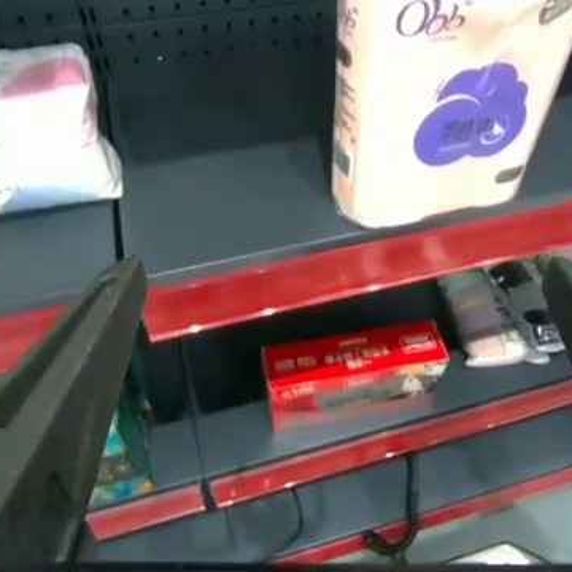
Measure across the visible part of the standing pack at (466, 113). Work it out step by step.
Physical span ≈ 15.1 cm
Edge pixels: (336, 113), (545, 113)
Span in the image = 545 − 336 = 209 px
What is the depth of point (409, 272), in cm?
42.0
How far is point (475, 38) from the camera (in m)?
0.308
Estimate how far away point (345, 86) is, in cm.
34.2
